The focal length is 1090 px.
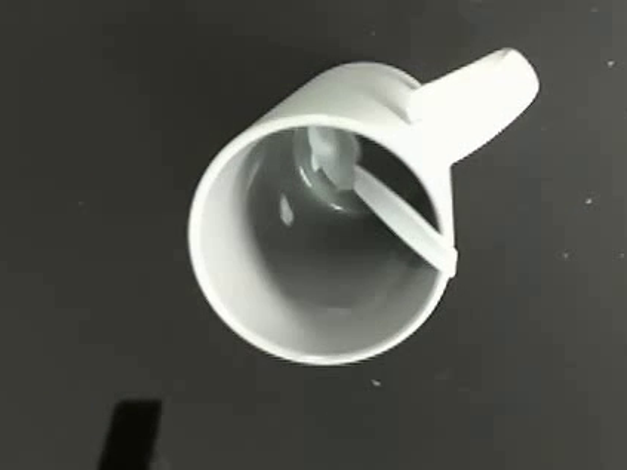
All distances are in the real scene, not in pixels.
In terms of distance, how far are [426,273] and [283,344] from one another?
0.053 meters

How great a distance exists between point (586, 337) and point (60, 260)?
0.800 feet

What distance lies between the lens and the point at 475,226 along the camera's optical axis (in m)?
0.472

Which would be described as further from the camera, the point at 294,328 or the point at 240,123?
the point at 240,123

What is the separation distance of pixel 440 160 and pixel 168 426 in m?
0.240

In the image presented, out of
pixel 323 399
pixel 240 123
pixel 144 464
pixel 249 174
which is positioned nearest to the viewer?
pixel 144 464

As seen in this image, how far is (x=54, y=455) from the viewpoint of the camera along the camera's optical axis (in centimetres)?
55.1

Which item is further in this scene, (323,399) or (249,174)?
(323,399)

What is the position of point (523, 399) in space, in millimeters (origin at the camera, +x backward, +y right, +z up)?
(-496, 96, -75)

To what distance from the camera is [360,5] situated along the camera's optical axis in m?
0.449

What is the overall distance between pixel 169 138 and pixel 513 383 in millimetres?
190

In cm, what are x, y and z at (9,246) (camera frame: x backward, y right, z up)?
(-51.3, -14.5, -0.6)

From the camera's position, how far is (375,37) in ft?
1.484

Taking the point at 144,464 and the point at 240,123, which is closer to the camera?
the point at 144,464

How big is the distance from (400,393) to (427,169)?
7.48 inches

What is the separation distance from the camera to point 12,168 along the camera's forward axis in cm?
49.9

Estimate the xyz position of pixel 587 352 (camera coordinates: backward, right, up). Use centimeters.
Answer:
(-48.3, 12.0, -5.2)

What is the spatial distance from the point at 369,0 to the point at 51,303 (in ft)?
0.685

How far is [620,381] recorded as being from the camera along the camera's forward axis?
486 millimetres

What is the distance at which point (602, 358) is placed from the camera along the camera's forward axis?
483mm

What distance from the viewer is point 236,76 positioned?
0.468m

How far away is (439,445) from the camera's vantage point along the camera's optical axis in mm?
512

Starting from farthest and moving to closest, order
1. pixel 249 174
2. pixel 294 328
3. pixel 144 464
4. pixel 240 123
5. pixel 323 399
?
1. pixel 323 399
2. pixel 240 123
3. pixel 249 174
4. pixel 294 328
5. pixel 144 464
